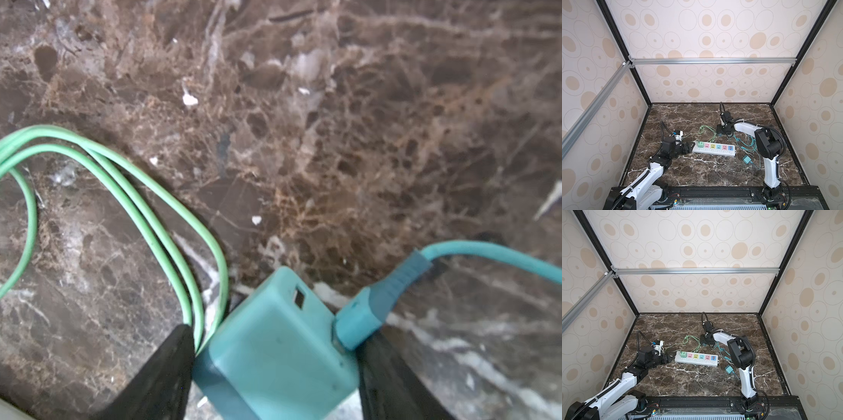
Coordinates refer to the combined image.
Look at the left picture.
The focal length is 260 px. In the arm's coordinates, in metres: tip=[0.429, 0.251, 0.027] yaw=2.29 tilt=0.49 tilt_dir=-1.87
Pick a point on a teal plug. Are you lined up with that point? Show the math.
Teal plug: pixel (278, 343)
Spot straight below the gripper: (275, 336)
Offset right in the image ~ 0.006 m
Offset up in the image ~ 0.010 m (measured in the arm's xy plane; from this camera angle, the point appears below the landing spot)
Image right, in the arm's axes = (cos(yaw), sin(yaw)) = (cos(2.29), sin(2.29)) = (-0.659, 0.752)
Image up, in the arm's axes = (-sin(yaw), cos(yaw)) = (-0.752, -0.659)
Move = offset right * image right + offset up * image up = 0.006 * (-0.659, 0.752) + 0.010 * (-0.752, -0.659) = (-0.011, -0.002) m
Target = tip + move = (0.429, 0.251) + (-0.011, -0.002) = (0.418, 0.249) m
Length of the move = sqrt((-0.011)**2 + (-0.002)**2) = 0.011 m
Lined up (within 0.02 m)? 0.011 < 0.02, so yes
